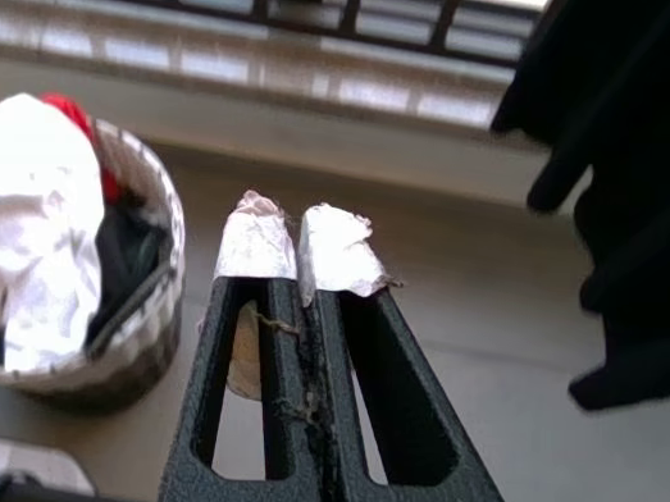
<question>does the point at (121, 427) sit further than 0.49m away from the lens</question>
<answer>Yes.</answer>
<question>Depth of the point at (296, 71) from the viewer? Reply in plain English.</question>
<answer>Roughly 1.31m from the viewpoint.</answer>
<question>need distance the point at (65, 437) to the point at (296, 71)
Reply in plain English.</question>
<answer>0.66m or so.</answer>
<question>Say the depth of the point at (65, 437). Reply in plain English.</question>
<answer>It's 1.16m away.</answer>
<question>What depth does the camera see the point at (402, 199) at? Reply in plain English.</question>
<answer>1.43m.</answer>
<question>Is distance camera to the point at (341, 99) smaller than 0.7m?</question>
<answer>No.</answer>
